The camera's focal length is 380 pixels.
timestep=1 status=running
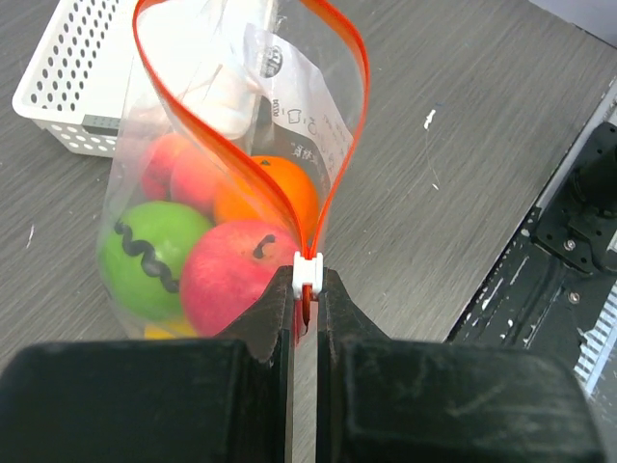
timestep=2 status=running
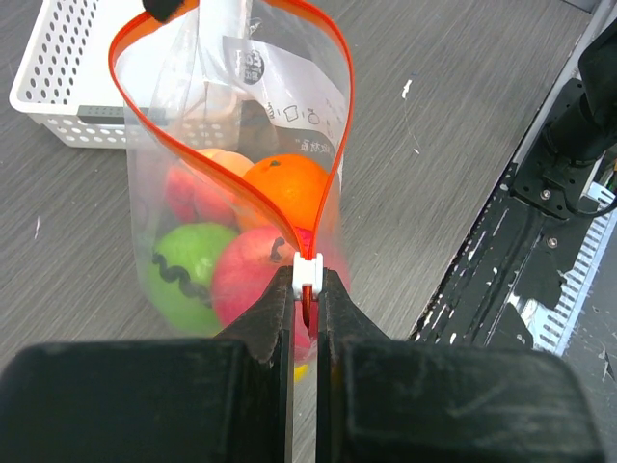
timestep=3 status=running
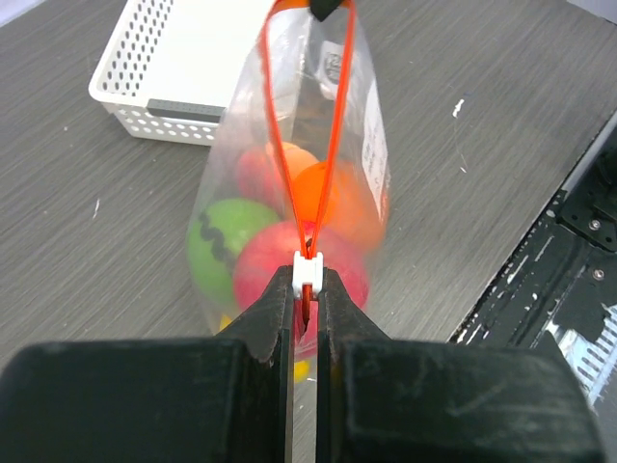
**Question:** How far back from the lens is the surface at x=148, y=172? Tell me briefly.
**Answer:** 43.5 cm.

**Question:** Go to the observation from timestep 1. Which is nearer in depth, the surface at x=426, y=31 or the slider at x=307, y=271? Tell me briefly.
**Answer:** The slider at x=307, y=271, it seems.

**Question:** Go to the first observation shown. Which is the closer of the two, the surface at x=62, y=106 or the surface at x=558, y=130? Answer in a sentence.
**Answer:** The surface at x=62, y=106 is the nearer one.

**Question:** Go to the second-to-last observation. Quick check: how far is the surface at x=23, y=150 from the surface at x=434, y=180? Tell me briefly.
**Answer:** Roughly 46.3 cm in a straight line.

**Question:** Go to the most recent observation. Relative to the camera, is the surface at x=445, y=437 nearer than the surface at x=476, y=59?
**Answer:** yes

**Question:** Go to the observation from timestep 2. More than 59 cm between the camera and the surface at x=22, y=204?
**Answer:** no

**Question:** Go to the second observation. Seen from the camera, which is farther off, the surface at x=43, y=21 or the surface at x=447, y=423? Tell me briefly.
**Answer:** Farther: the surface at x=43, y=21

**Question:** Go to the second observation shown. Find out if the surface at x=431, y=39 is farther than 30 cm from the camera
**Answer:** yes

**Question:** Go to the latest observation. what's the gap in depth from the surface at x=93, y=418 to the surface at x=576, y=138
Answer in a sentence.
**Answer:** My estimate is 43.4 cm.

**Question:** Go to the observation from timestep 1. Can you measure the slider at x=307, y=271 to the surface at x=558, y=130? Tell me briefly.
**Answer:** Around 47.7 cm.

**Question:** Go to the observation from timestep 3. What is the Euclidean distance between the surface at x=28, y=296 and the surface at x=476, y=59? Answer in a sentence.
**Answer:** They're about 60.9 cm apart.

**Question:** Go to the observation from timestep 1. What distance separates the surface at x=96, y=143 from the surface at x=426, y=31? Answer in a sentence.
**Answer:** The distance is about 43.4 cm.

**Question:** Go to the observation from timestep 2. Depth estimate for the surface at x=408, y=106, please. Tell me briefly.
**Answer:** Looks like 46.4 cm.

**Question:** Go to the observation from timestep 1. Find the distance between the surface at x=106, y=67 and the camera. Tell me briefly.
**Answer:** About 43.7 cm from the camera.

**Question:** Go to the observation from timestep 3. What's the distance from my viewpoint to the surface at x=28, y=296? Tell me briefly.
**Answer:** Roughly 37.8 cm from the viewpoint.

